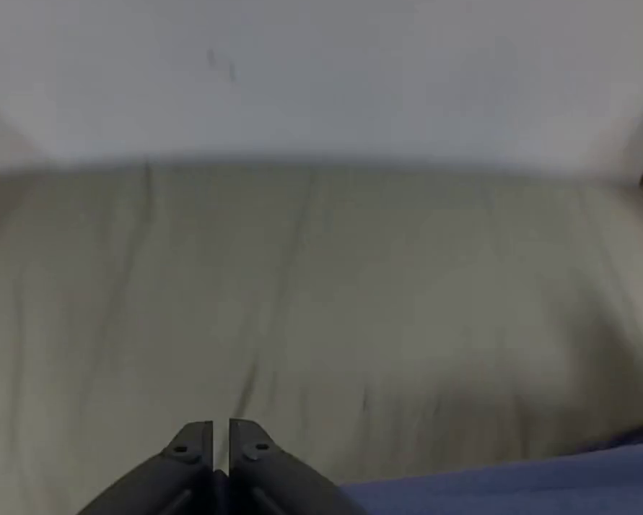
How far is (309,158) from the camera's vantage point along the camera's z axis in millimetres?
683

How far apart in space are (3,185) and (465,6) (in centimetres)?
85.6

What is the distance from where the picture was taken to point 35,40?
491mm

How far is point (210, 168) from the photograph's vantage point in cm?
64.1

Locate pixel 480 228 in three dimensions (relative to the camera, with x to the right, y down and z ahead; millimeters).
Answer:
(235, -41, 584)

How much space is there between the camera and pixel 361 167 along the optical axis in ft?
2.213

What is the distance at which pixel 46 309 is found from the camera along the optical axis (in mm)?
405

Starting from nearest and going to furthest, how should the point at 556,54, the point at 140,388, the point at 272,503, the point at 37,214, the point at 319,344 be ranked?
the point at 272,503 < the point at 140,388 < the point at 319,344 < the point at 37,214 < the point at 556,54

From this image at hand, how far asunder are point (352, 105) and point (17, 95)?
590mm

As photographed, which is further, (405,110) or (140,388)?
(405,110)

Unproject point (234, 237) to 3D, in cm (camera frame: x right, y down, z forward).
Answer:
(-11.2, -2.6, 52.4)

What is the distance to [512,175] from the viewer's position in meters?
0.711

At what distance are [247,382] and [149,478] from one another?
31.2 centimetres

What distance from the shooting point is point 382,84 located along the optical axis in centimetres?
63.0

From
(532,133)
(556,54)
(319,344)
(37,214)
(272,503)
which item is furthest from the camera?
(532,133)

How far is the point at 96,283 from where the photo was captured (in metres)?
0.443

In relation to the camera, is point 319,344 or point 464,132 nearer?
point 319,344

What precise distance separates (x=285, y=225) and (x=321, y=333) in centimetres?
17.9

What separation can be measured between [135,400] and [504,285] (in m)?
0.451

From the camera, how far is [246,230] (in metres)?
0.536

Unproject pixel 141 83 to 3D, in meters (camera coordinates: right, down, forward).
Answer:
(-0.279, -0.288, 0.582)

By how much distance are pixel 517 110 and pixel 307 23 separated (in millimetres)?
400

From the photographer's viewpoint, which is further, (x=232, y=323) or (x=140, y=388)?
(x=232, y=323)
